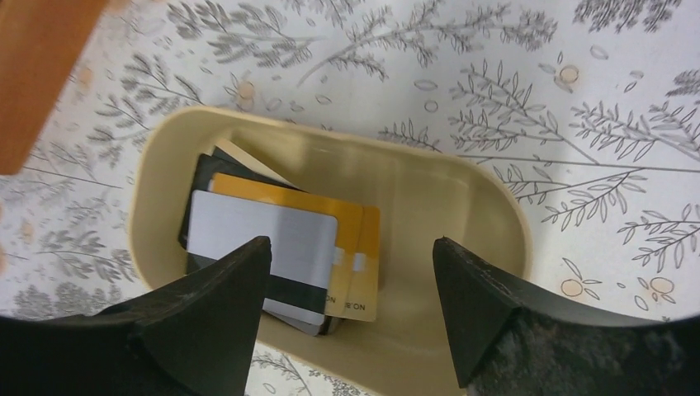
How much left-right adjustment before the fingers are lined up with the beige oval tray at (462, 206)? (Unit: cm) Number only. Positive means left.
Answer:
-5.3
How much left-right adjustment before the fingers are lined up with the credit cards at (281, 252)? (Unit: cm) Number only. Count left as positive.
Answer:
3.5
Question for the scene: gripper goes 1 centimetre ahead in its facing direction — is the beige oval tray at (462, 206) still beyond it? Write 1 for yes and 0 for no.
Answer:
1
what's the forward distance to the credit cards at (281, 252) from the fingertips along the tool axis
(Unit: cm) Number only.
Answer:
1.3
